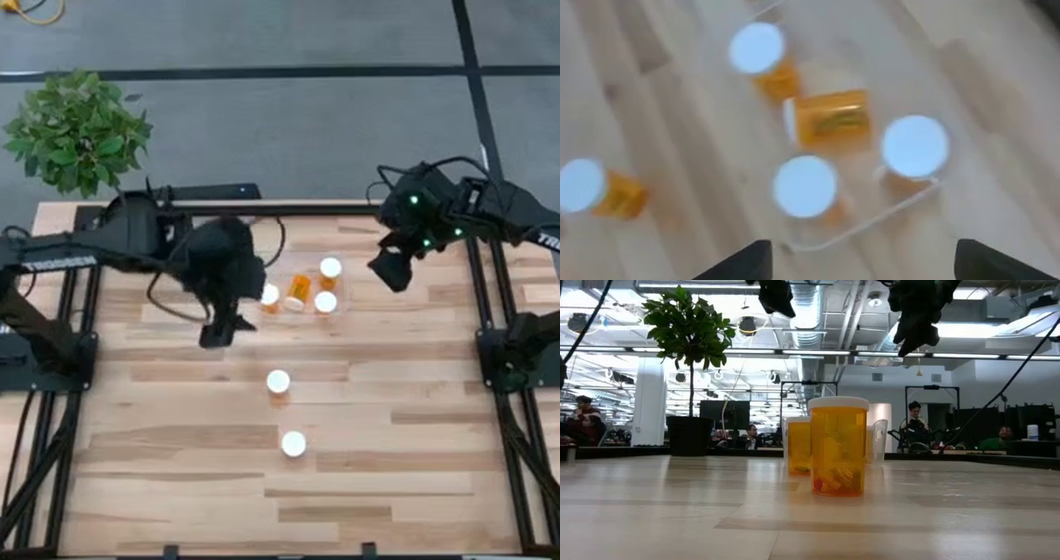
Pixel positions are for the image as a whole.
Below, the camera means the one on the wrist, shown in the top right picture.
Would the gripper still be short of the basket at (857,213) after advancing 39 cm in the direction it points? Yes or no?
No
